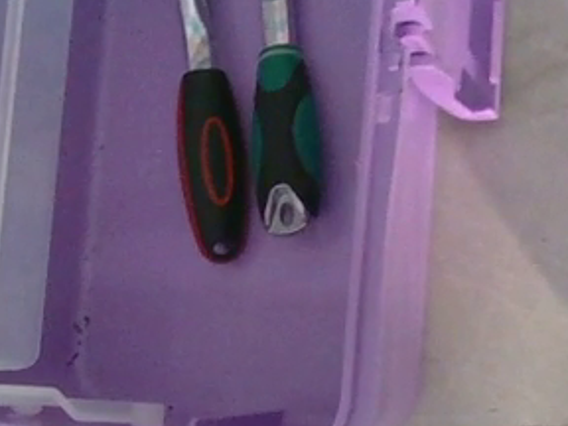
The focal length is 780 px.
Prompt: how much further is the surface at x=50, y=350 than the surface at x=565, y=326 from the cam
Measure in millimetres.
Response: About 63 millimetres.

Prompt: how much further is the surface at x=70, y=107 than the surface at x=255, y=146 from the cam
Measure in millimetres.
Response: About 43 millimetres.

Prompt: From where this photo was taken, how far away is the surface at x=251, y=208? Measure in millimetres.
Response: Close to 280 millimetres.

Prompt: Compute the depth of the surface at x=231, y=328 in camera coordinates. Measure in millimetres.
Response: 276 millimetres or so.

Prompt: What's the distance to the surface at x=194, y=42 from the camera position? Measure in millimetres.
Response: The camera is 289 millimetres from the surface at x=194, y=42.

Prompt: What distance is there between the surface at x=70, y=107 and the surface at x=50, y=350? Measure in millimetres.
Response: Roughly 95 millimetres.

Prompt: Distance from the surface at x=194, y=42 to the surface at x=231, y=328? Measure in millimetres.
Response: I'd say 104 millimetres.

